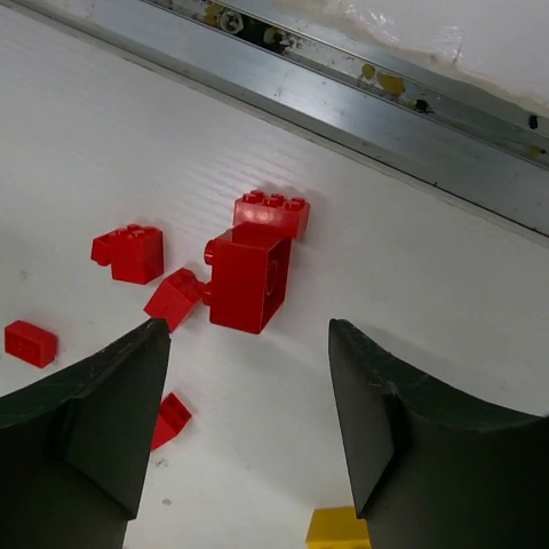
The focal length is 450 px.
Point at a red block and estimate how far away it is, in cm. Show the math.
Position in the image: (29, 342)
Edges: (4, 332), (56, 355)
Apparent size = √((56 - 4)² + (355 - 332)²) = 57 px
Real size ≈ 2.8 cm
Distance = focal length × real size / apparent size = 450 × 2.8 / 57 = 22.1 cm
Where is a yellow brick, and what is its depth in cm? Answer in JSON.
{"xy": [334, 528], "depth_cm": 19.6}
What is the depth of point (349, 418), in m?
0.11
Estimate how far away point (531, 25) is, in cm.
12.5
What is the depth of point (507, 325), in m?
0.16
